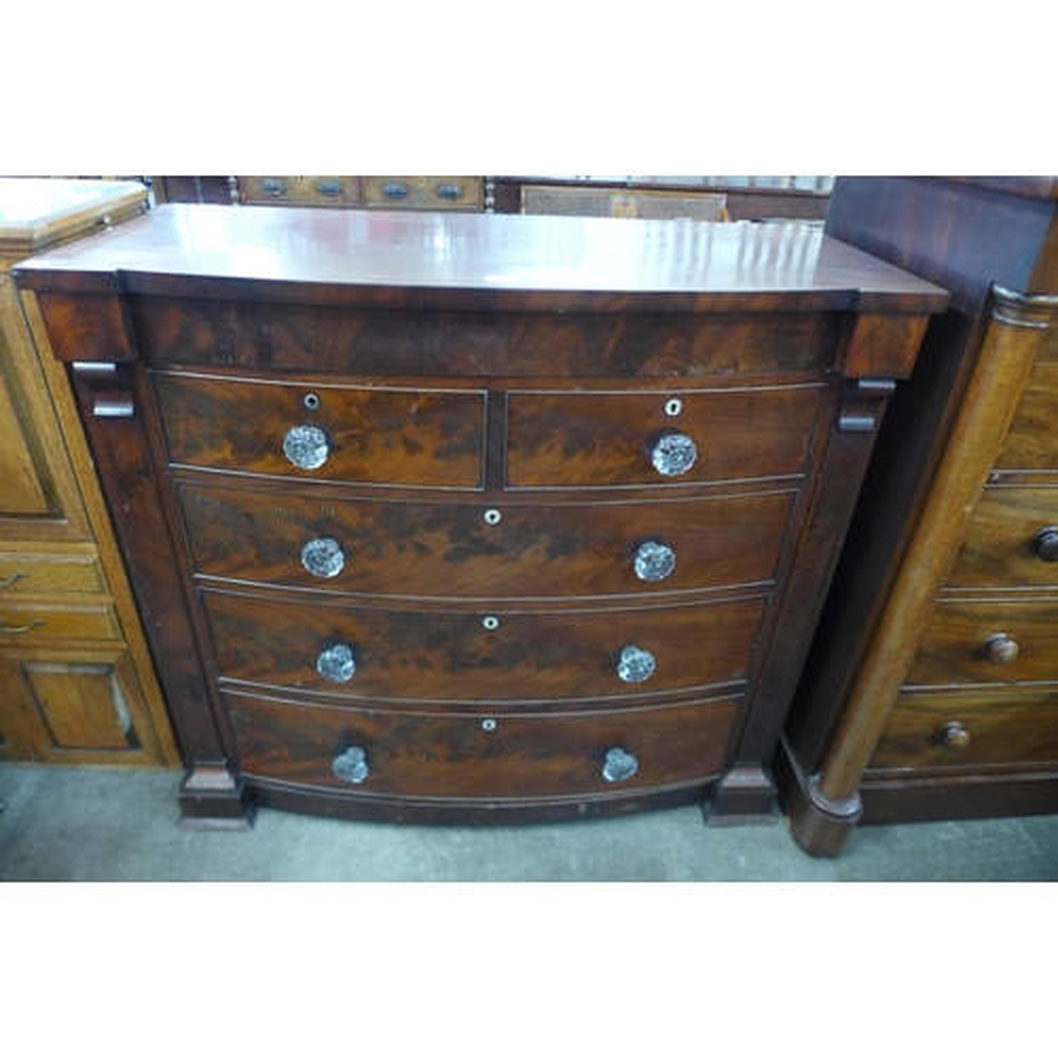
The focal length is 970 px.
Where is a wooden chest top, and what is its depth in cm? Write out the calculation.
Location: (483, 263)
Endpoints: (26, 263), (940, 295)
Span in pixels = √((940 − 26)² + (295 − 263)²) = 915 px
Real span ≈ 123.7 cm
Distance = focal length × real span ÷ span in pixels = 970 × 123.7 ÷ 915 = 131.1 cm
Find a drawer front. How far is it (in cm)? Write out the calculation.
Location: (485, 544)
Endpoints: (189, 536), (777, 549)
Span in pixels = √((777 − 189)² + (549 − 536)²) = 588 px
Real span ≈ 87.1 cm
Distance = focal length × real span ÷ span in pixels = 970 × 87.1 ÷ 588 = 143.7 cm
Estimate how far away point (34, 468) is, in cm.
154.8
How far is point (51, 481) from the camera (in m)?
1.564
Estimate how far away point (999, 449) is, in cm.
138.0
